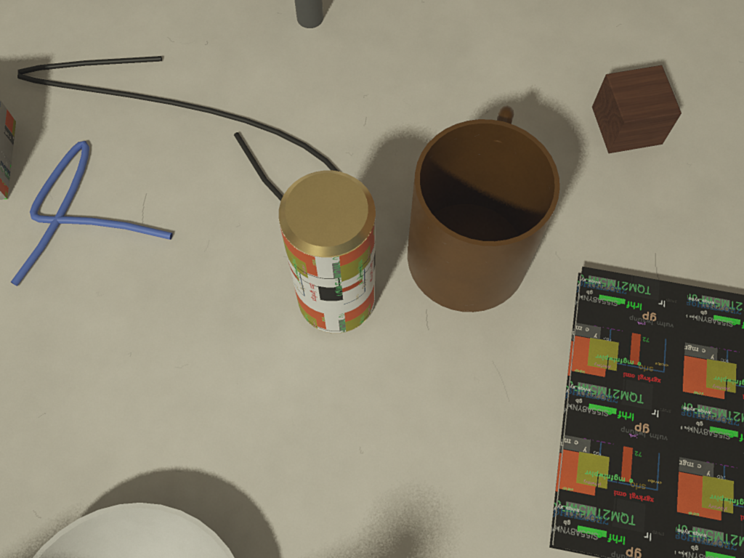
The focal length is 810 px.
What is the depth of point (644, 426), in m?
0.513
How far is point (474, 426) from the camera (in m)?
0.525
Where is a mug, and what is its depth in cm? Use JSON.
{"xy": [479, 203], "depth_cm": 58.1}
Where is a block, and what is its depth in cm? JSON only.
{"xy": [636, 109], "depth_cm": 56.9}
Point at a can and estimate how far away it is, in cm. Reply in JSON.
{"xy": [330, 248], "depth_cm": 42.8}
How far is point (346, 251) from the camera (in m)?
0.430
